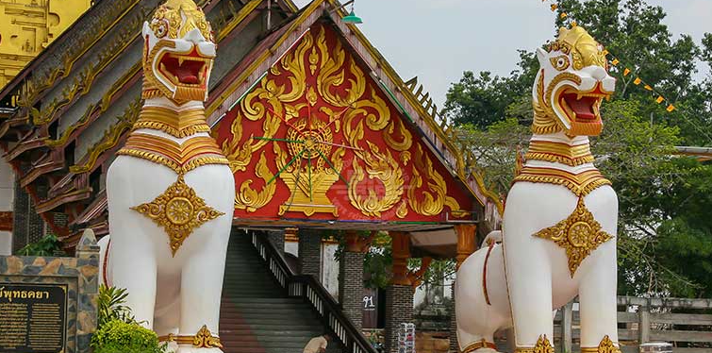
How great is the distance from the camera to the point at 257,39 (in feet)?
74.0

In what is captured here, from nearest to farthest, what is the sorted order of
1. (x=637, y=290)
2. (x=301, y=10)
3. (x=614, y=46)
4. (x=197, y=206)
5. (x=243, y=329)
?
(x=197, y=206), (x=301, y=10), (x=243, y=329), (x=637, y=290), (x=614, y=46)

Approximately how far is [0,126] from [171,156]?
1250 cm

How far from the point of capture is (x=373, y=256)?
3592cm

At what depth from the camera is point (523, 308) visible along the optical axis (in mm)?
18067

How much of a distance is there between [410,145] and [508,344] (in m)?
4.15

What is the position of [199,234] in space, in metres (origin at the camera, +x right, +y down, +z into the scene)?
(-1.76, 0.65, 17.25)

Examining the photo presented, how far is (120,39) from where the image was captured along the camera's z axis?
26382 millimetres

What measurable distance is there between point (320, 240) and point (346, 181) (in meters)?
8.56

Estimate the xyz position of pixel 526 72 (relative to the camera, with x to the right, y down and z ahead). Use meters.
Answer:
(5.35, -3.27, 47.91)

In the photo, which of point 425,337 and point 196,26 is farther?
point 425,337

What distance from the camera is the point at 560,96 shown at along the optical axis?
60.5ft

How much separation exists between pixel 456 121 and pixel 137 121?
114ft

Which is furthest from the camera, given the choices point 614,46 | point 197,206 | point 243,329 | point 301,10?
point 614,46

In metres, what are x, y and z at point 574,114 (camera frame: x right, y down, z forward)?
(2.63, -0.74, 18.34)

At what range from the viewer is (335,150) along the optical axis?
21.1m

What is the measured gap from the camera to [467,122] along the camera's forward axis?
5145cm

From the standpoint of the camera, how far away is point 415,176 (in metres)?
21.6

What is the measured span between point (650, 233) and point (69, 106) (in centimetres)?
1354

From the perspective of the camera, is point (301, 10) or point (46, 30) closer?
point (301, 10)

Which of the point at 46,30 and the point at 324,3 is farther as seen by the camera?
the point at 46,30

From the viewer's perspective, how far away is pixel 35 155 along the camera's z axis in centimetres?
2716

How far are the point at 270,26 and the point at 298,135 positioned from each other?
2303mm
